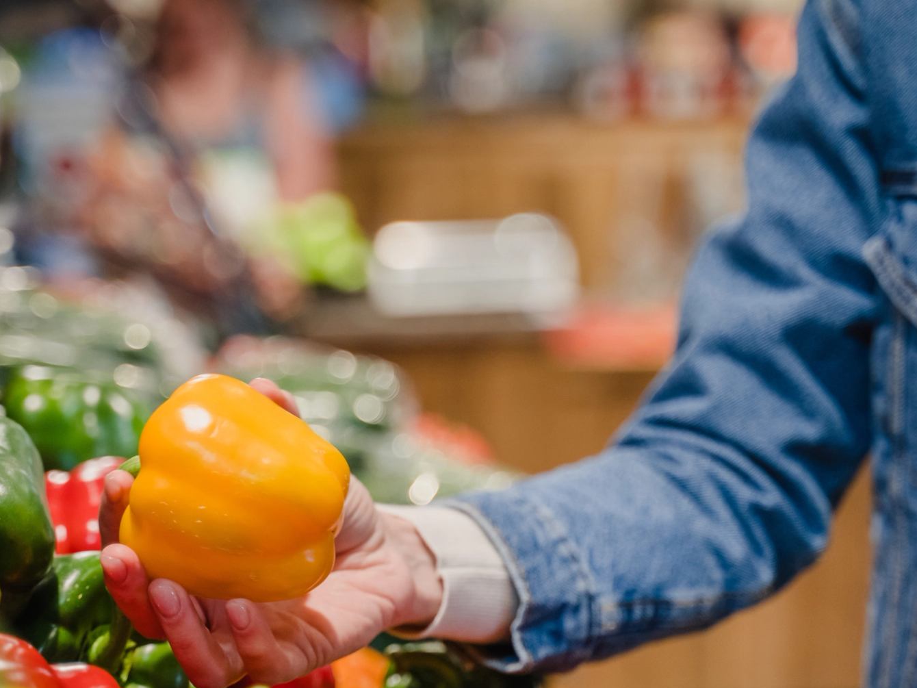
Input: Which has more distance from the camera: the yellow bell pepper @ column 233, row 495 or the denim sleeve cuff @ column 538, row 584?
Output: the denim sleeve cuff
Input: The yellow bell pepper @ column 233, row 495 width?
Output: 3.4 inches
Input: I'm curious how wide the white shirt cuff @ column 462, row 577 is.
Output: 2.7 inches
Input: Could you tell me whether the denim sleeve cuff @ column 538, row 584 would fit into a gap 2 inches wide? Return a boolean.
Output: false
